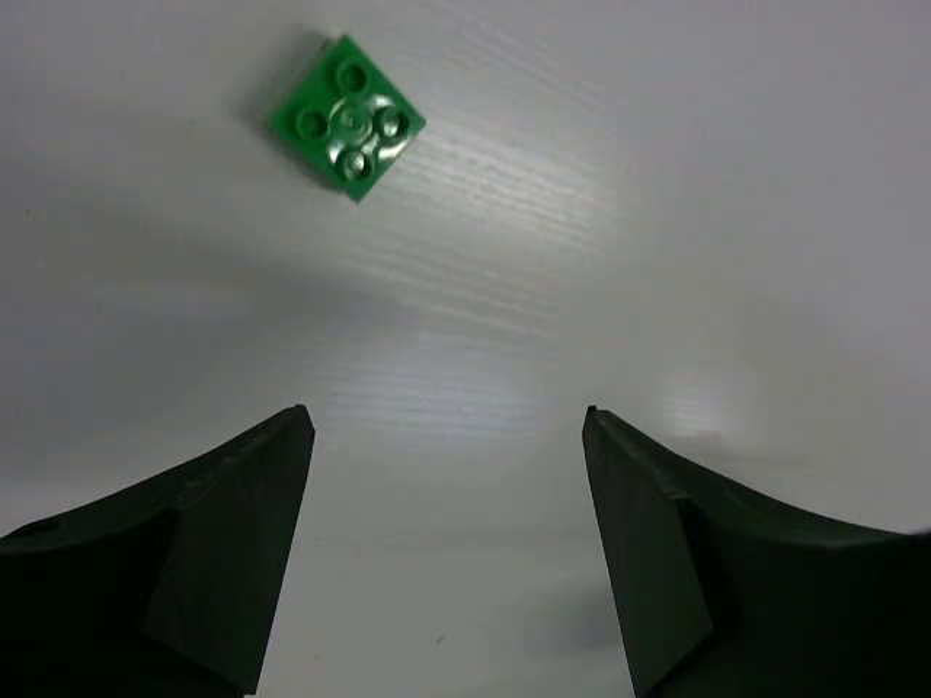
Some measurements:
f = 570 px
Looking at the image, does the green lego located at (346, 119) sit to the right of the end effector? nope
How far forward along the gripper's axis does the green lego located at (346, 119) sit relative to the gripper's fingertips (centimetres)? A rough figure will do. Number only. 7
